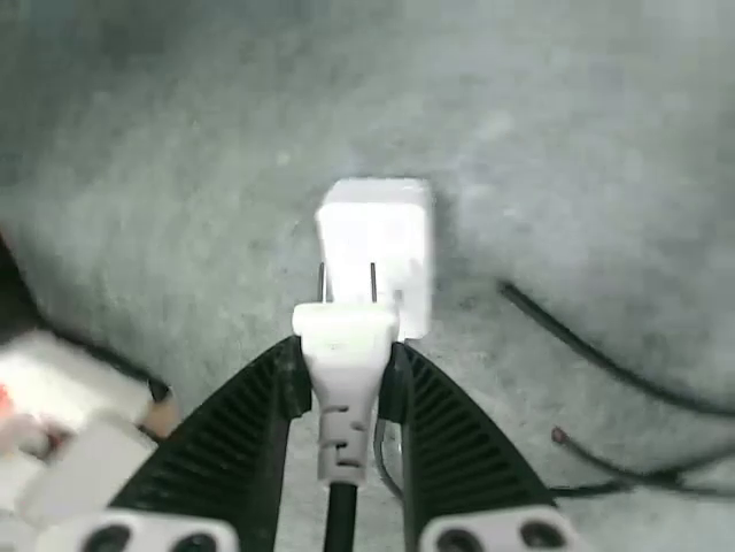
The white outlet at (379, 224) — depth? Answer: 0.145 m.
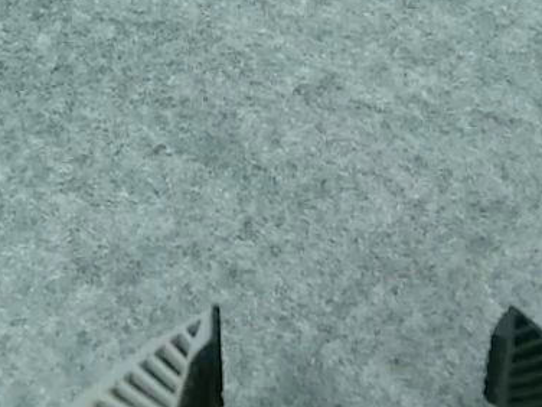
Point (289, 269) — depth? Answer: 0.196 m.
